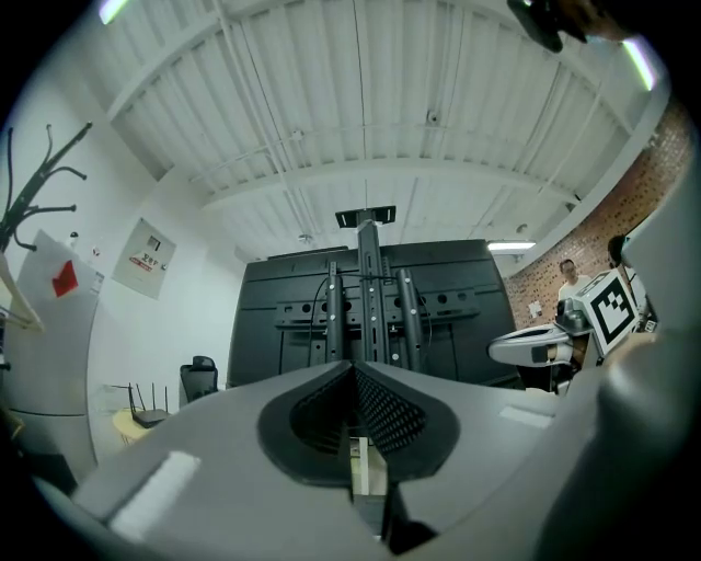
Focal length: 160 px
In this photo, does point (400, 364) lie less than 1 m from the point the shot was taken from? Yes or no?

Yes.

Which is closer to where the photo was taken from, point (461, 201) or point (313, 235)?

Closer: point (461, 201)

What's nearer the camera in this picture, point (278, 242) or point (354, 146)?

That's point (354, 146).

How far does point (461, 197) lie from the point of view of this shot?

Point (461, 197) sits about 1.72 m away.

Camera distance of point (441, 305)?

0.45 m.

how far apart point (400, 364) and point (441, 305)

About 0.21 m.

